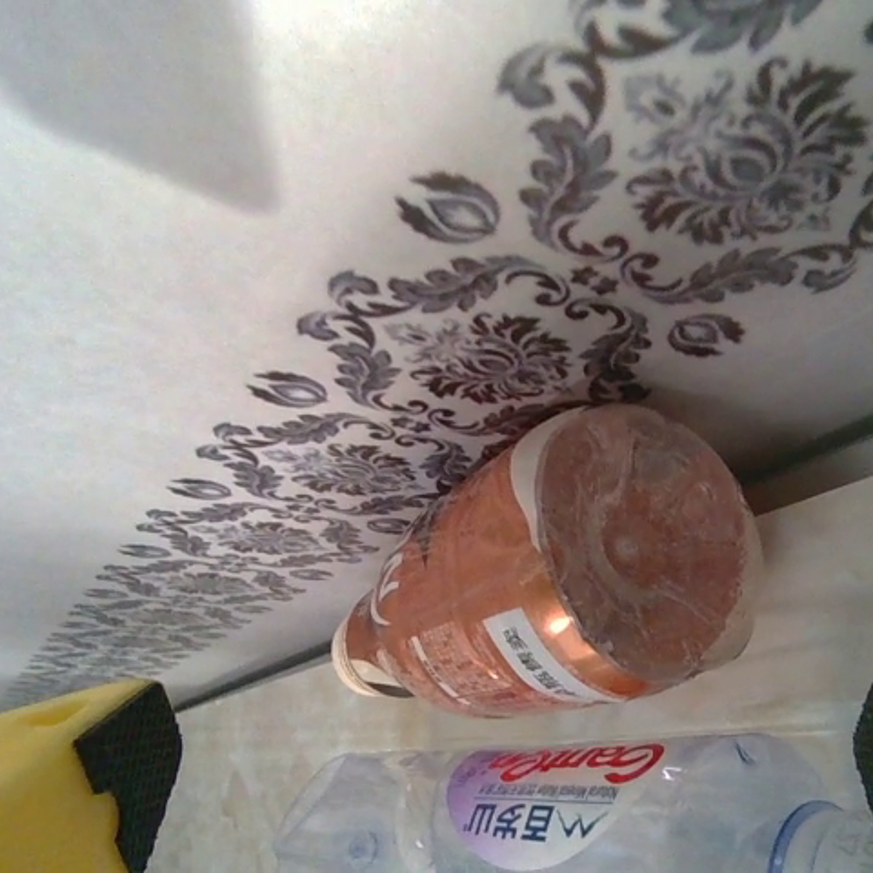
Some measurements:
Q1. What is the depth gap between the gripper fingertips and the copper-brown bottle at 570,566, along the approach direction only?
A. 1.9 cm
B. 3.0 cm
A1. B

